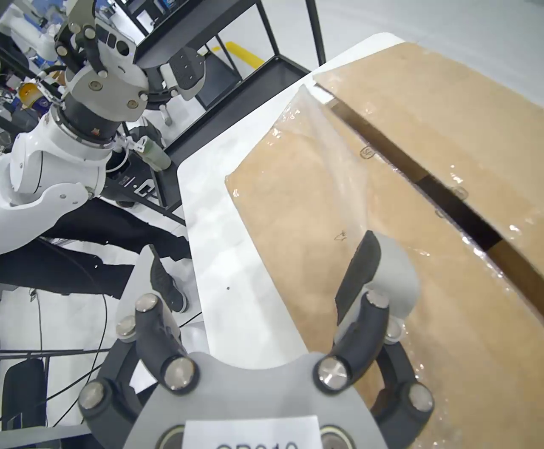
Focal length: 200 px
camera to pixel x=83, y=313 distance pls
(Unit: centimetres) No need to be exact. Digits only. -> 131
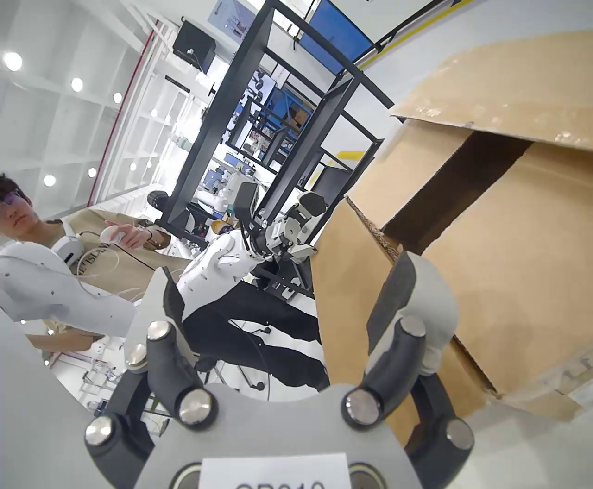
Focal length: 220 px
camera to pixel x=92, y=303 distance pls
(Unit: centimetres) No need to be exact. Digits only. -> 47
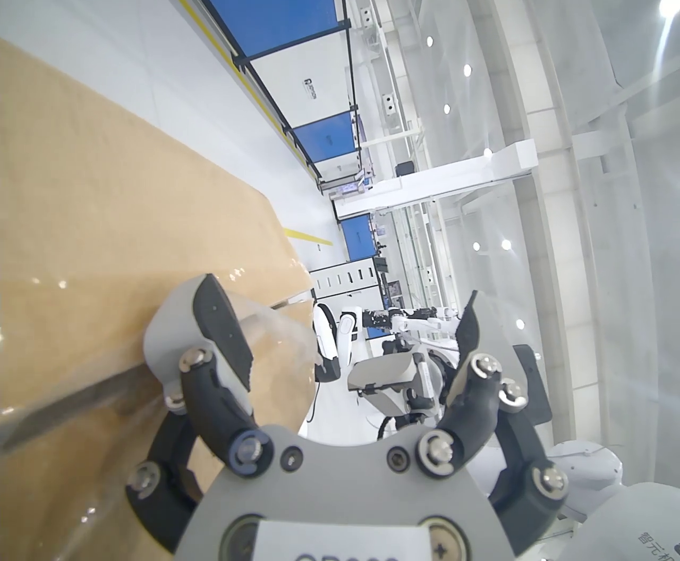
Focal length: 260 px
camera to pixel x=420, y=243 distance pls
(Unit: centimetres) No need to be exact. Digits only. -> 818
